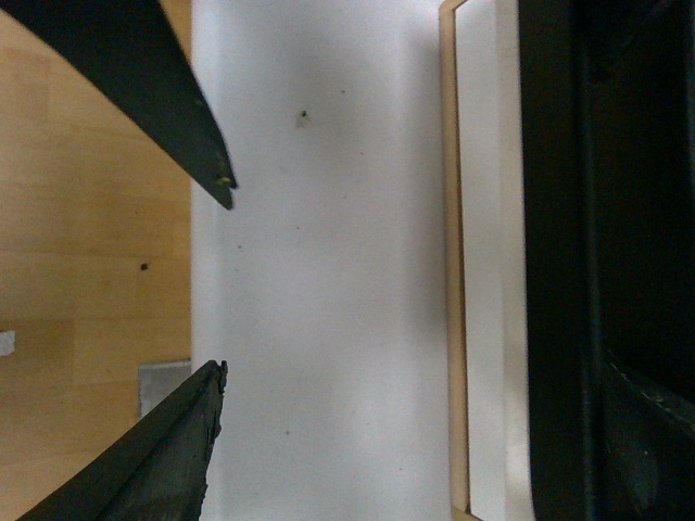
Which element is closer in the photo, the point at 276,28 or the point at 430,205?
the point at 276,28

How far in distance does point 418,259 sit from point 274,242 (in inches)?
3.89

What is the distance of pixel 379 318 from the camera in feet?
0.858

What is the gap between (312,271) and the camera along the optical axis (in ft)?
0.791

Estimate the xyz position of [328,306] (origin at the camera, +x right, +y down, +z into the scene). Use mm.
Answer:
(-11, 23, 244)

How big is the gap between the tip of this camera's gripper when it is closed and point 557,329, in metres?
0.038

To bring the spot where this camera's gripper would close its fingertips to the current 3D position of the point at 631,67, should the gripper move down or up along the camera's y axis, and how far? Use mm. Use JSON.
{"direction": "up", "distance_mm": 65}

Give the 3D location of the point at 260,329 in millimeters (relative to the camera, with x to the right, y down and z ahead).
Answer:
(-45, 33, 224)

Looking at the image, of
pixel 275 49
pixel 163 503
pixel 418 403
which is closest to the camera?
pixel 163 503

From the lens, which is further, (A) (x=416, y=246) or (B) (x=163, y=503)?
(A) (x=416, y=246)

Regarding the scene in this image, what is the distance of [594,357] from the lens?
83mm

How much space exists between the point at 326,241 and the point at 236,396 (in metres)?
0.096

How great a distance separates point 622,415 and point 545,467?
0.019 meters

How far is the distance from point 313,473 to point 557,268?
19.3 cm

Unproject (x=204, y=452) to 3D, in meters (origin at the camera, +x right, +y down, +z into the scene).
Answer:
(-0.030, 0.039, 0.090)

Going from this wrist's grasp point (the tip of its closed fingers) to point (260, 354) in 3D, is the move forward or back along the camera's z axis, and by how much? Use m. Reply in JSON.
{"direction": "forward", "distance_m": 0.122}

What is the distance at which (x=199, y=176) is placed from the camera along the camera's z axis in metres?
0.090

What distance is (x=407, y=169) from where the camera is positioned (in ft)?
0.927

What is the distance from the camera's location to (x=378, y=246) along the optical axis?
10.45 inches

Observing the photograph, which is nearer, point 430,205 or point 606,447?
point 606,447

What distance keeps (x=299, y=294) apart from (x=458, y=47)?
0.649 feet

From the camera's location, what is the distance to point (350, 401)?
0.808 ft

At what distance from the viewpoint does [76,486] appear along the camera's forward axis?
2.55 inches

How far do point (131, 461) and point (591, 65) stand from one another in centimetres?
11.5

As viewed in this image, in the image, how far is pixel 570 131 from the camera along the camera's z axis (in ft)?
0.287

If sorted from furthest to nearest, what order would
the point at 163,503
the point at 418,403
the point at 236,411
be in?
the point at 418,403 → the point at 236,411 → the point at 163,503

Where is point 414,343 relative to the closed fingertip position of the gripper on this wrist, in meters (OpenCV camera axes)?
(0.034, 0.027, 0.173)
